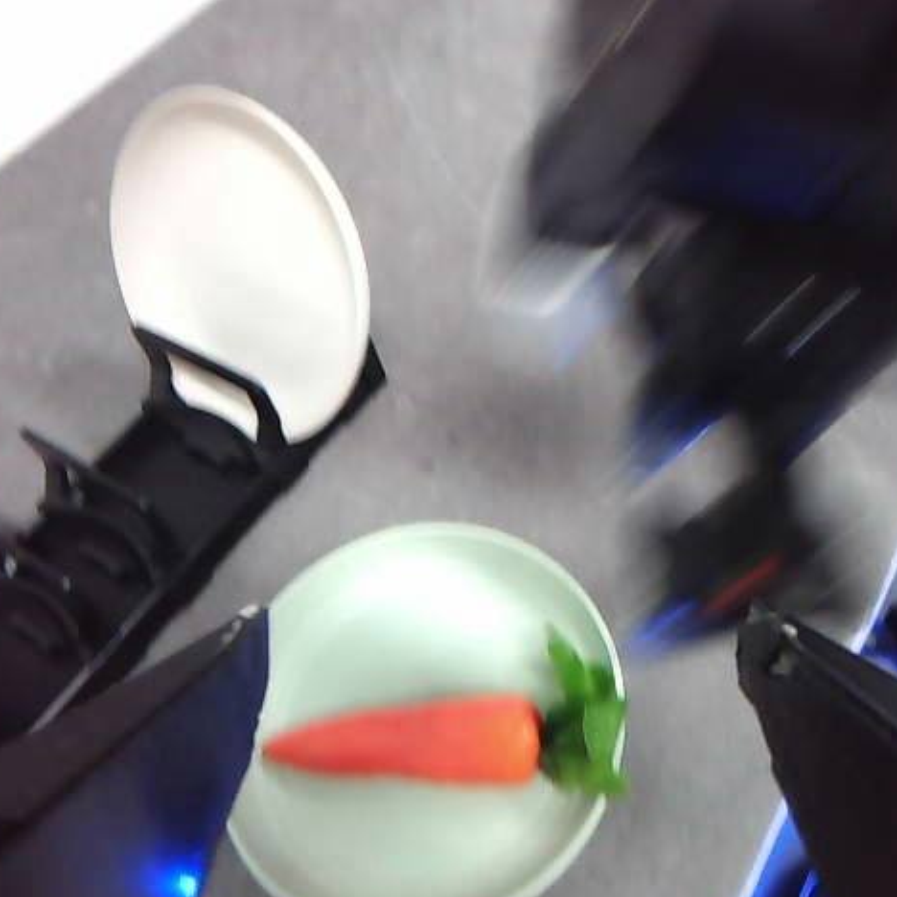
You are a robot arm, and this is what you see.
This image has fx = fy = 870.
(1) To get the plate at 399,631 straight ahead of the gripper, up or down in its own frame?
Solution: Move the gripper down.
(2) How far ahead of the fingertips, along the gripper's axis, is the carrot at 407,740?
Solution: Around 22.6 cm forward.
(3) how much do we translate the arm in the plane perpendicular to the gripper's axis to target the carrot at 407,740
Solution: Adjust 4.7 cm left and 20.0 cm down.
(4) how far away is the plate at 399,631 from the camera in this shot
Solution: The depth is 46.6 cm.
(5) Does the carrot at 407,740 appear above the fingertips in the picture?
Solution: No.
